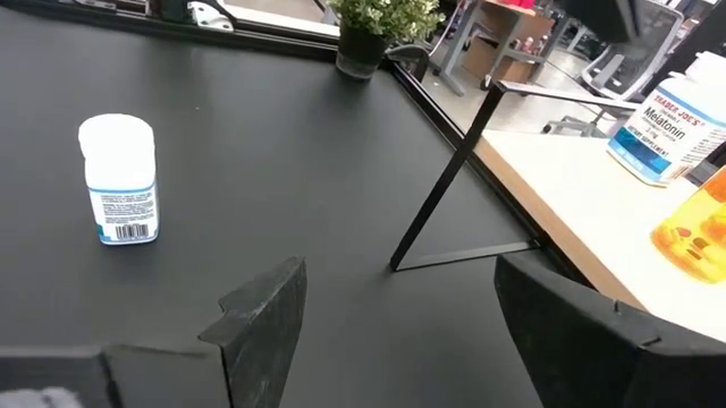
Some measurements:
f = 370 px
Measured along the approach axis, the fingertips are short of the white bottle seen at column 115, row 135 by 12.9 centimeters.
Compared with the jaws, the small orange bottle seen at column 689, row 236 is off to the right.
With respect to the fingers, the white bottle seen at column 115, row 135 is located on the left.
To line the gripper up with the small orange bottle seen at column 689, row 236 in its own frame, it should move 16.0 centimeters to the right and 2.7 centimeters down.
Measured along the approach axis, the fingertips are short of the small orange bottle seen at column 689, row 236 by 7.8 centimeters.
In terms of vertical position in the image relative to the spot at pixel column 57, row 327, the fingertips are further up.
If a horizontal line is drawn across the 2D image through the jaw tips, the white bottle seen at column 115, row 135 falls above it.
